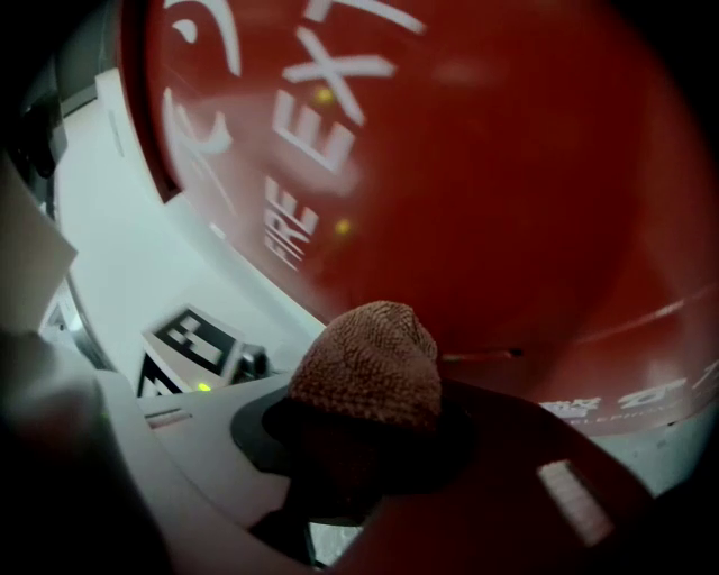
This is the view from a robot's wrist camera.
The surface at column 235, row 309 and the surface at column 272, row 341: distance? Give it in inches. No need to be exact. around 4 in
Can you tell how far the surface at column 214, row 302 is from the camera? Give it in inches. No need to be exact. around 12 in
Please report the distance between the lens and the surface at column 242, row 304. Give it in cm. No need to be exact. around 33 cm
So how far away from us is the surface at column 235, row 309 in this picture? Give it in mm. around 322 mm
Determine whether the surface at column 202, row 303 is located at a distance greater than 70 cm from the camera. no
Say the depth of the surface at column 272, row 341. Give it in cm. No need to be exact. around 34 cm
